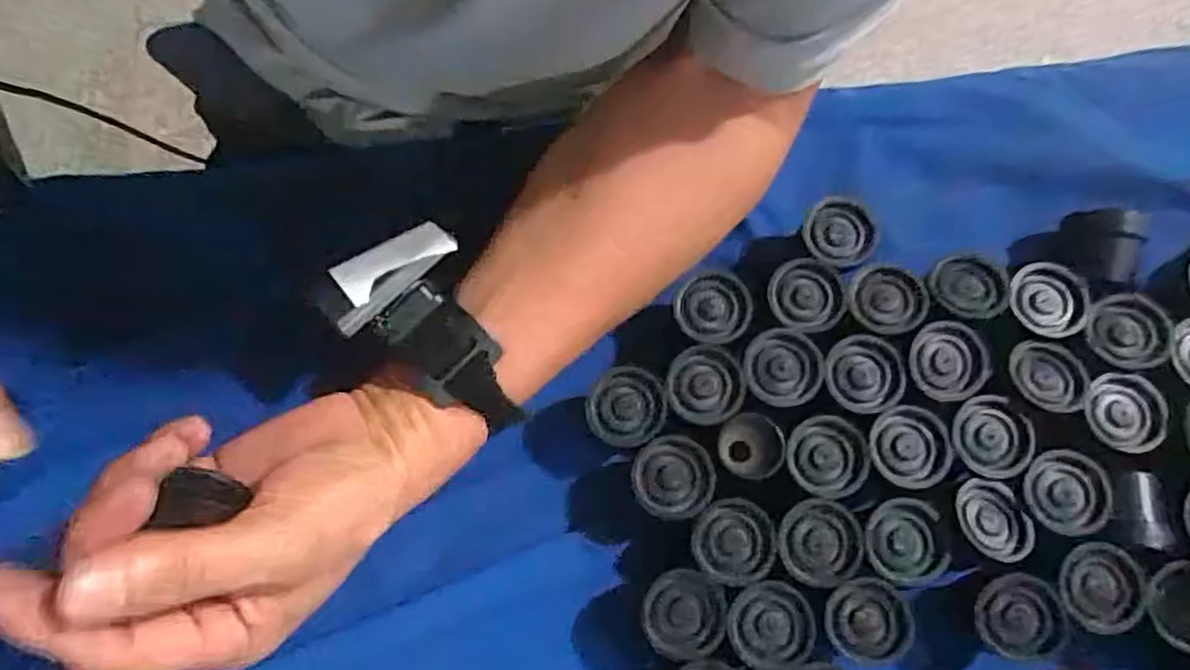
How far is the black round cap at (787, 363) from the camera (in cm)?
32.9
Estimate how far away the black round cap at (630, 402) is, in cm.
33.5
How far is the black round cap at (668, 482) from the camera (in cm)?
32.5
